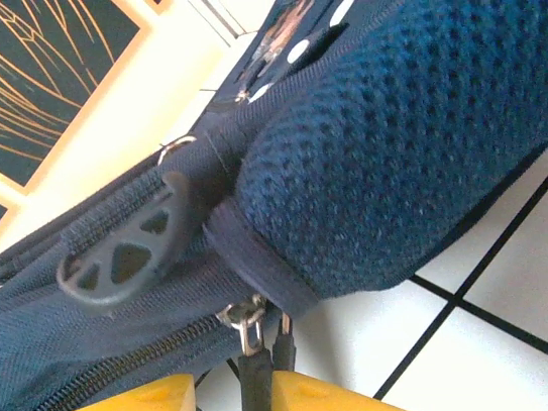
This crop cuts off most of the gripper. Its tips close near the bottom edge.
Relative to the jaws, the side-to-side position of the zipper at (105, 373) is 31 millimetres to the left.
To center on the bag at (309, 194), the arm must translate right.
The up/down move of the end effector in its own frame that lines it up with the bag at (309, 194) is 50 millimetres up.
